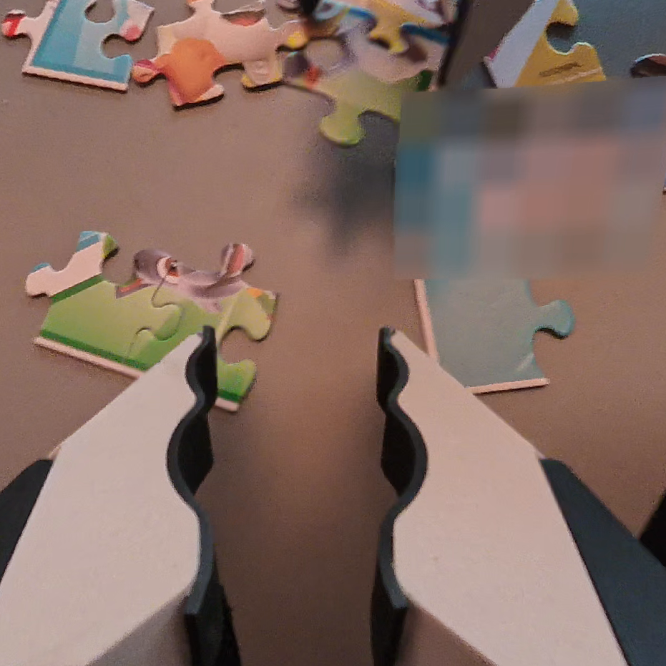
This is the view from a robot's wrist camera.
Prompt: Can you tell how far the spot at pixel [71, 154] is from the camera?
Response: 19.3 cm.

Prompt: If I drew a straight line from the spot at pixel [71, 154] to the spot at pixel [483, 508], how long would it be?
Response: 17.6 cm.

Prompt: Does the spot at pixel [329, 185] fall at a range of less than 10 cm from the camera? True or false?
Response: False.

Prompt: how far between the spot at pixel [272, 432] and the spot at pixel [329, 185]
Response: 8.1 cm.

